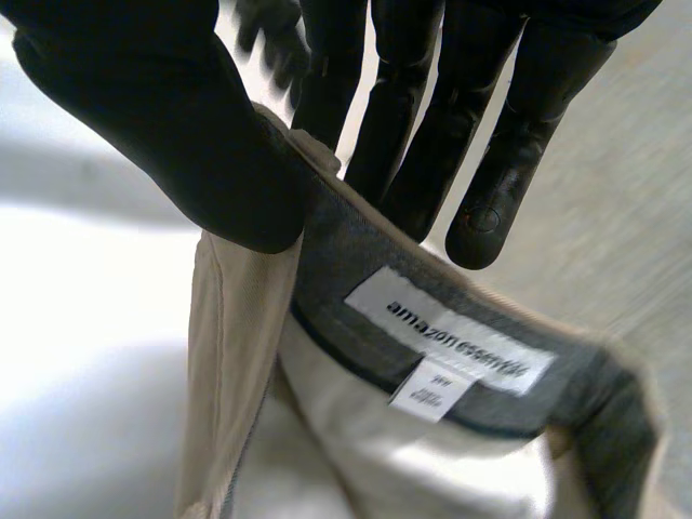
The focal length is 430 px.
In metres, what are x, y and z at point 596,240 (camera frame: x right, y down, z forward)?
(0.368, -0.022, 0.612)

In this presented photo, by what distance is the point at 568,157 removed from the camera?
643 mm

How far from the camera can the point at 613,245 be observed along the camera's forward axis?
0.598 meters

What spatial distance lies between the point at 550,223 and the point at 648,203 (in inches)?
4.94

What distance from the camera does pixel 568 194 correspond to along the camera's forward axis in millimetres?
640

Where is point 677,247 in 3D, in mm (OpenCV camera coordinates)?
(439, -12, 552)

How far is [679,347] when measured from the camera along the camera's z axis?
1.784ft

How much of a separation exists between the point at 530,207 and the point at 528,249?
0.067 meters

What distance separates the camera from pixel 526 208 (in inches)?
26.68

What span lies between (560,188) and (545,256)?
10.6 cm

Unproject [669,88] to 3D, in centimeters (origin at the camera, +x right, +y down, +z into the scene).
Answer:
(44.1, -22.6, 56.7)

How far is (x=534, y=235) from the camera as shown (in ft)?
2.192

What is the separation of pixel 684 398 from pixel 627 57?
46.9cm

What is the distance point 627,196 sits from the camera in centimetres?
59.1

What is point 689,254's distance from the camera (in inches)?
21.38

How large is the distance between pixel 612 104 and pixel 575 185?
4.84 inches

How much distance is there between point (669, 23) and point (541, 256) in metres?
0.355

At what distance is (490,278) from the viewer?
712mm
